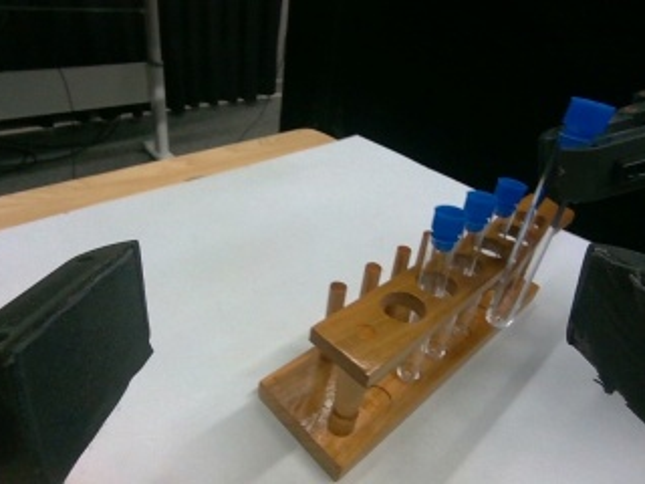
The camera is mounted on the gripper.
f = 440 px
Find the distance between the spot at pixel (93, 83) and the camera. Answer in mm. around 1575mm
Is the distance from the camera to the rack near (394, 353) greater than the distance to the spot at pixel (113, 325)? yes
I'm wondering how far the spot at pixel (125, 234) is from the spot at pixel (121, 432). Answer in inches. around 7.5in
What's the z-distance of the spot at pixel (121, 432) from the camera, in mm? around 232mm
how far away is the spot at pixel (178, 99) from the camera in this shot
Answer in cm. around 228.5cm
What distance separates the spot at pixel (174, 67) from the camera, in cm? around 218.1cm
